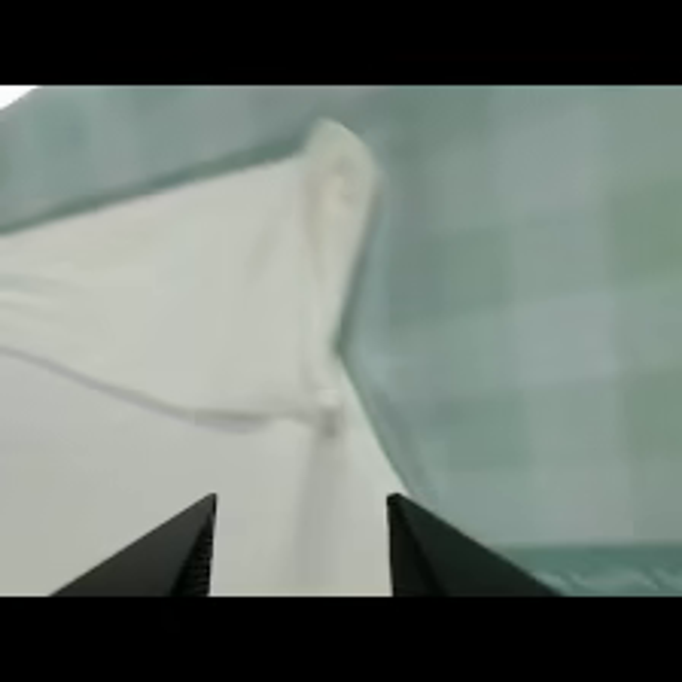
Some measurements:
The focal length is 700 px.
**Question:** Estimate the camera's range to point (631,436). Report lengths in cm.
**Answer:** 30.0

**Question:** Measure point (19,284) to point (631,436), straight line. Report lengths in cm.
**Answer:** 39.5

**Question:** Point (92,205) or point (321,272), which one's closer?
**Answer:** point (321,272)

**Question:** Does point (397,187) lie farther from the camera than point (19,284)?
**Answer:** No

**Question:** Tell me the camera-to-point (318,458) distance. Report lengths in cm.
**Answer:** 38.4

